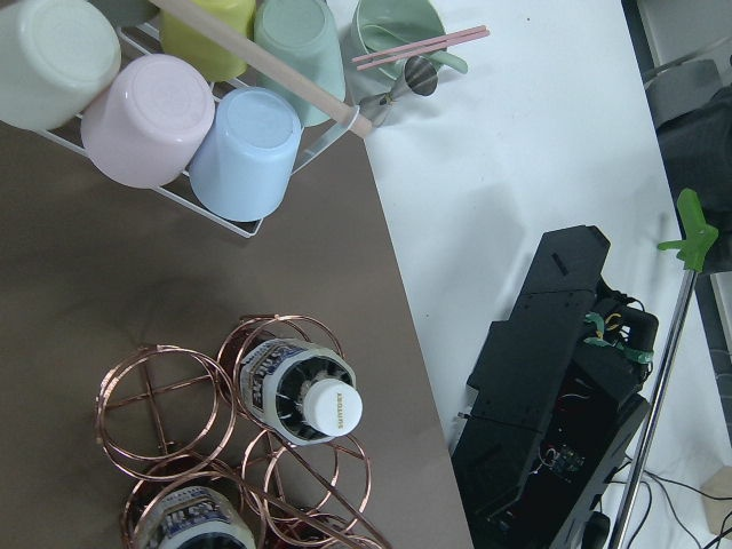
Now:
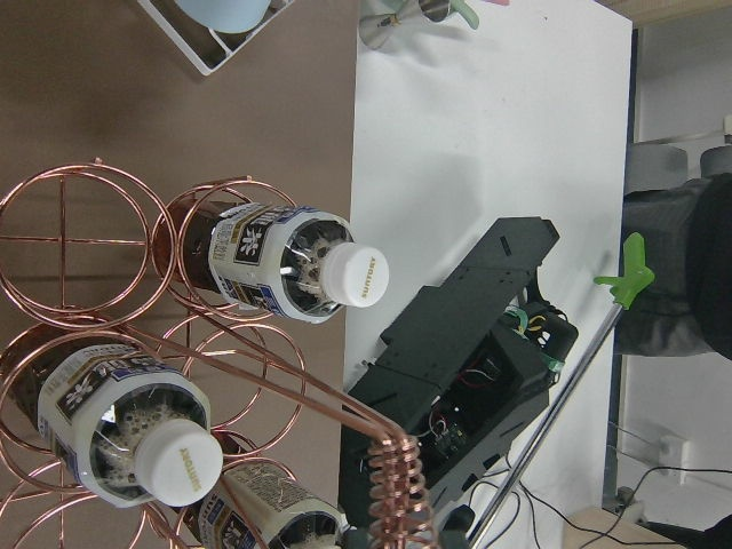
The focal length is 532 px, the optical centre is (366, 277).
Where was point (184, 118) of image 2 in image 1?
[242, 282]
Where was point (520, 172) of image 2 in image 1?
[551, 176]
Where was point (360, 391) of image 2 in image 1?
[466, 447]
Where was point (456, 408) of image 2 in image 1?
[560, 429]
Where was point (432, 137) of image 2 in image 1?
[457, 181]
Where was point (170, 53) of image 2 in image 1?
[214, 232]
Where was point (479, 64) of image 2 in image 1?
[479, 93]
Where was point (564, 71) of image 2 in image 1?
[563, 61]
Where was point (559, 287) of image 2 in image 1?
[625, 270]
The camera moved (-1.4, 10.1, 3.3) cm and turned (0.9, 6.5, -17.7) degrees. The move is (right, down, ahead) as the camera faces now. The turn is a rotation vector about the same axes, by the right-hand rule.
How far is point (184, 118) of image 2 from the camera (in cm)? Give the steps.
In image 1: (242, 282)
Lens distortion: small
Corrected for the turn = (242, 282) rotated by (-0.9, -6.5, 17.7) degrees = (181, 242)
Shift in y = 242 - 118 = 124 px
Pixels from centre = 242 - 277 = -35 px
Depth = (focal length * move down - pixels from centre * move ahead) / shift = (532 * 10.1 - (-35) * 3.3) / 124 = (5373.2 - (-115.5)) / 124 = 5488.7 / 124 = 44.3 cm
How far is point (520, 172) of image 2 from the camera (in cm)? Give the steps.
In image 1: (551, 176)
Lens distortion: small
Corrected for the turn = (551, 176) rotated by (-0.9, -6.5, 17.7) degrees = (506, 238)
Shift in y = 238 - 172 = 66 px
Pixels from centre = 238 - 277 = -39 px
Depth = (focal length * move down - pixels from centre * move ahead) / shift = (532 * 10.1 - (-39) * 3.3) / 66 = (5373.2 - (-128.7)) / 66 = 5501.9 / 66 = 83.4 cm
